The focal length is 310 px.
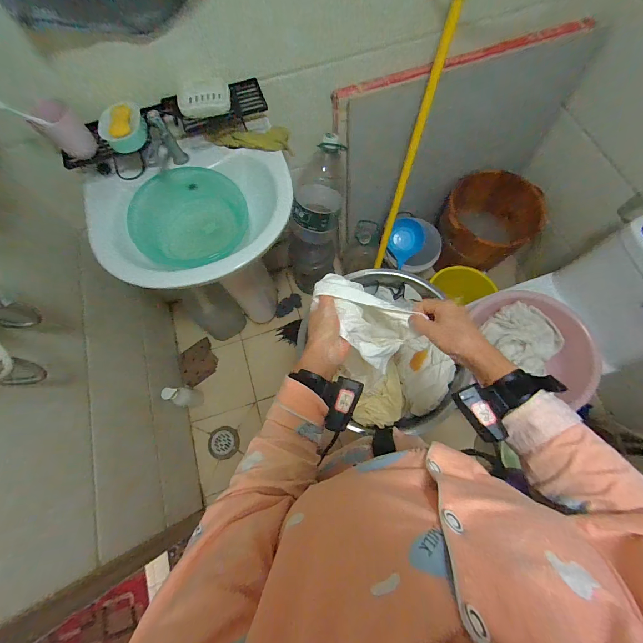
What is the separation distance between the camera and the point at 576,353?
91.5 centimetres

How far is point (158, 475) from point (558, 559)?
117.1 centimetres

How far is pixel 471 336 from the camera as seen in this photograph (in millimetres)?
404

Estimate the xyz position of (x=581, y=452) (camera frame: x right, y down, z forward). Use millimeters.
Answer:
(264, 134, 315)

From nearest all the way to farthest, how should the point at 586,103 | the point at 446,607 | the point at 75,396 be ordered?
the point at 446,607 → the point at 75,396 → the point at 586,103

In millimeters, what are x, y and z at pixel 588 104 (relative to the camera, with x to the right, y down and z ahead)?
(1042, -847, 1204)

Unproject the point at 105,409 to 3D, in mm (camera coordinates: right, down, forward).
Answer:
(-662, 269, 946)

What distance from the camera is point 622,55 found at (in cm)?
106.9

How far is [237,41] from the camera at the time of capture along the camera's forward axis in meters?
0.737

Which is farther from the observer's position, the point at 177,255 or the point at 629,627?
the point at 177,255

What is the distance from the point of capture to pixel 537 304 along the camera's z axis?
965 mm

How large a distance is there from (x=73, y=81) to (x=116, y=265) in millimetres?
398

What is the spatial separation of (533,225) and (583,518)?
4.445ft

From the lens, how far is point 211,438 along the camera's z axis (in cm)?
142.0

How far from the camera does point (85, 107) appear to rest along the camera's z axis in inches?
28.08

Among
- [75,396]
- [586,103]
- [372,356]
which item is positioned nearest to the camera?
[372,356]

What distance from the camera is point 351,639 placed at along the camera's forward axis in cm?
17.3

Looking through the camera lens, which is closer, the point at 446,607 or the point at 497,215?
the point at 446,607

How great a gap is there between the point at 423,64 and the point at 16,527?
4.792 ft

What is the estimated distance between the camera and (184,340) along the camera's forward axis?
1485mm

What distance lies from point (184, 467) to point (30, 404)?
0.624m

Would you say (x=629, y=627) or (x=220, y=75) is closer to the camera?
(x=629, y=627)

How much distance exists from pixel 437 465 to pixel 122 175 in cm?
101.0
